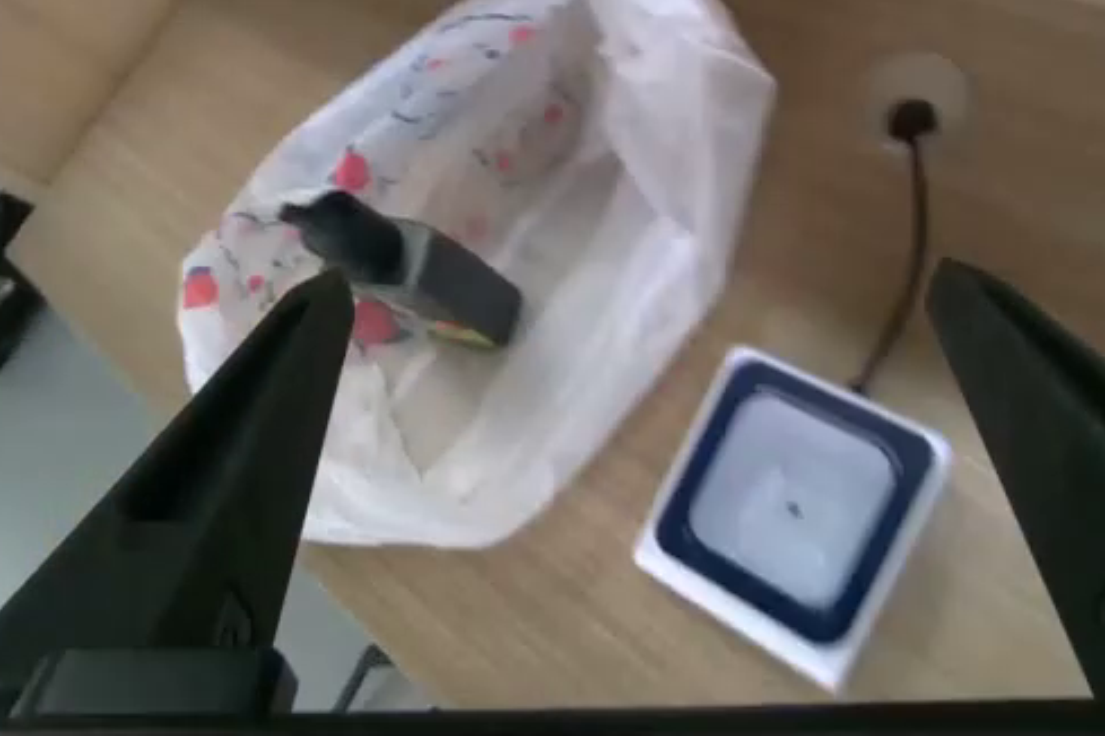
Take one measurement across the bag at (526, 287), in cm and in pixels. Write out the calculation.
Real size ≈ 21.3 cm
Endpoints: (364, 78), (623, 413)
Size in the image = √((623 - 364)² + (413 - 78)²) = 423 px
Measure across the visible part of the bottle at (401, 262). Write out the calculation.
Real size ≈ 4.0 cm
Endpoints: (382, 299), (421, 225)
Size in the image = √((421 - 382)² + (299 - 225)²) = 84 px
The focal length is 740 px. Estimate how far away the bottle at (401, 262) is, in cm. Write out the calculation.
Distance from the camera = focal length × real size / size in the image = 740 × 4.0 / 84 = 35.2 cm
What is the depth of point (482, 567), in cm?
38.8
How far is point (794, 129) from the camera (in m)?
0.41
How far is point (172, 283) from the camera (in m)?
0.53
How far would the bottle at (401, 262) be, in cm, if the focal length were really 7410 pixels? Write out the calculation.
Distance from the camera = focal length × real size / size in the image = 7410 × 4.0 / 84 = 352.9 cm
